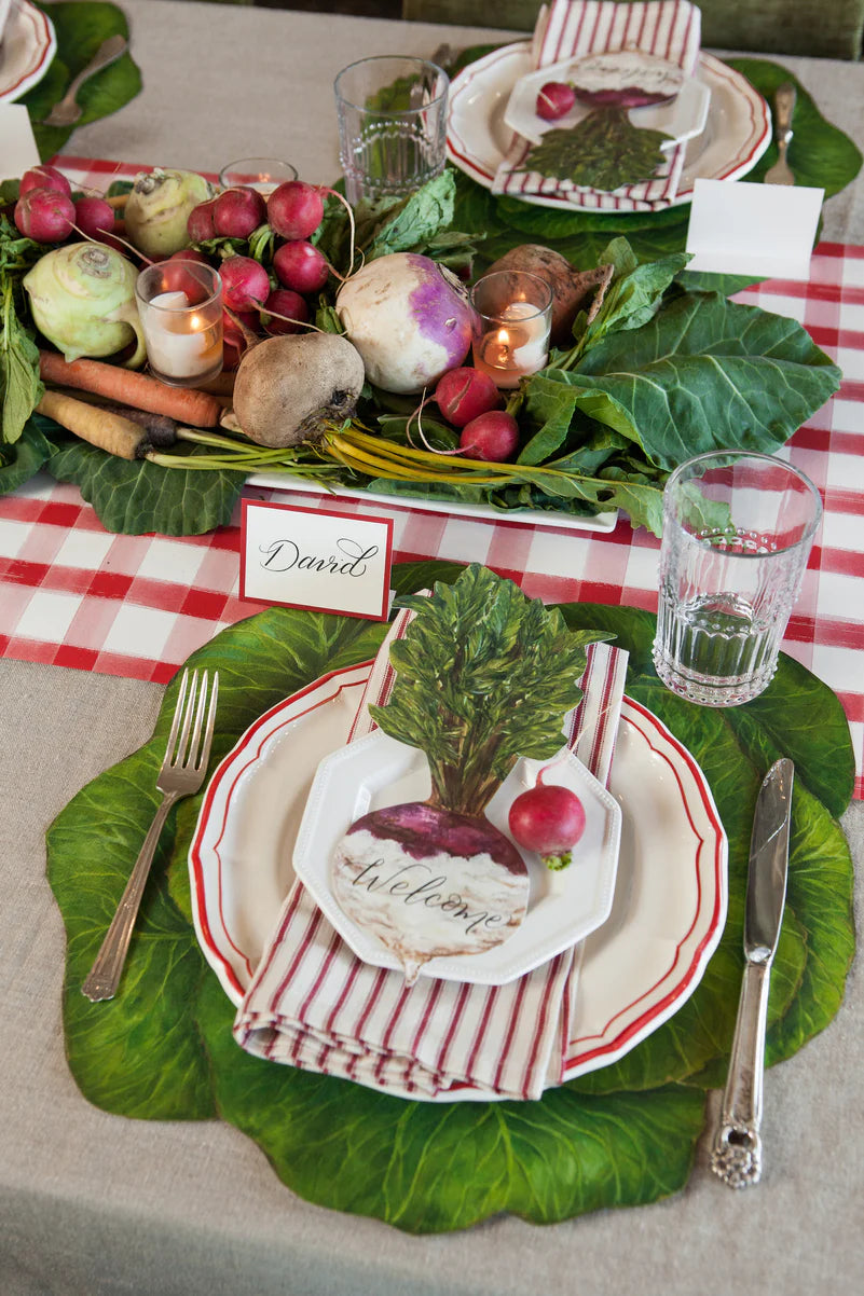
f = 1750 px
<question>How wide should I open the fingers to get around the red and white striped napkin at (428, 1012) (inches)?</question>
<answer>5.7 inches</answer>
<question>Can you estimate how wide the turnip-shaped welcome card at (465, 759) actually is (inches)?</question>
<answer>4.7 inches</answer>
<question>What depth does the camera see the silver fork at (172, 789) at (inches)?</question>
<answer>35.7 inches</answer>
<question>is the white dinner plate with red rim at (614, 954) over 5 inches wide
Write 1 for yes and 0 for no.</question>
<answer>1</answer>
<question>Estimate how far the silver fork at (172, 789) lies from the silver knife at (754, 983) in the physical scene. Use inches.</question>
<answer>12.3 inches</answer>
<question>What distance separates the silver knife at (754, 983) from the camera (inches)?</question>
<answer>32.1 inches</answer>
